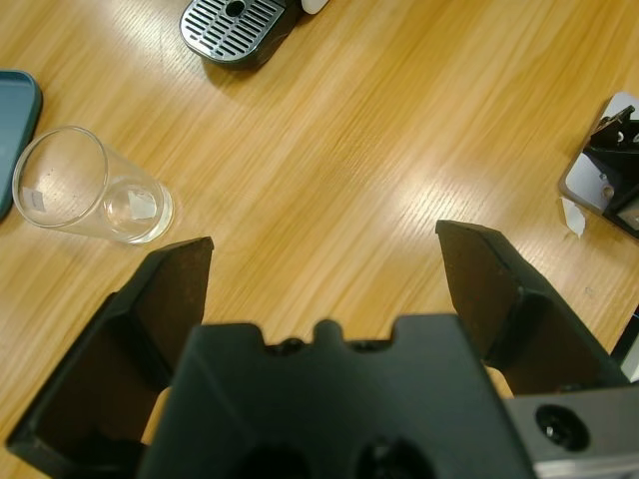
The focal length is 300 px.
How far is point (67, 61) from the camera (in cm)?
30.1
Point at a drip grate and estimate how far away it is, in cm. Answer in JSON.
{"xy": [232, 24], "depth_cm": 26.4}
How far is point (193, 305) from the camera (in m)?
0.10
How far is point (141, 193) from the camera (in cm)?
22.9
